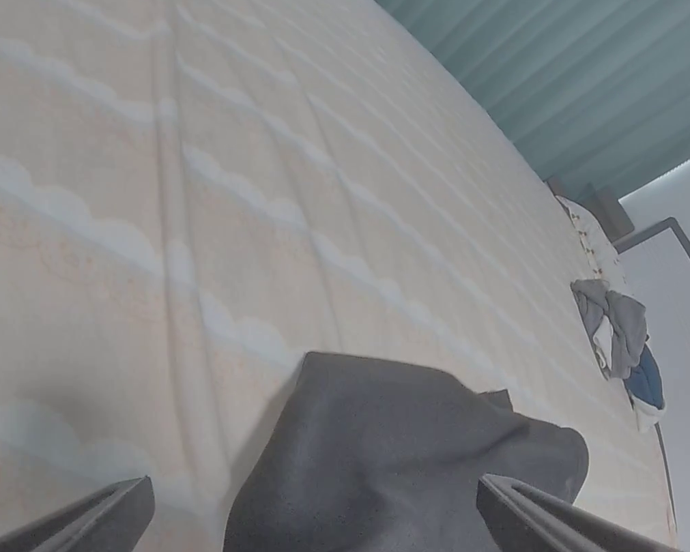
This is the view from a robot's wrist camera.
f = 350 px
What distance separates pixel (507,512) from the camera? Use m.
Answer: The camera is 0.072 m from pixel (507,512).
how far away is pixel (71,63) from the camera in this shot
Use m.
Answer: Pixel (71,63) sits about 0.140 m away.
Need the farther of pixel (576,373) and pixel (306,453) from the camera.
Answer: It's pixel (576,373).
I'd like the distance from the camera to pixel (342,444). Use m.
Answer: It's 0.126 m away.
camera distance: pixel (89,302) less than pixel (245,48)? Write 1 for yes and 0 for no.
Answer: 1
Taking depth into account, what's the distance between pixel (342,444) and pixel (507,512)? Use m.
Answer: I'd say 0.068 m.
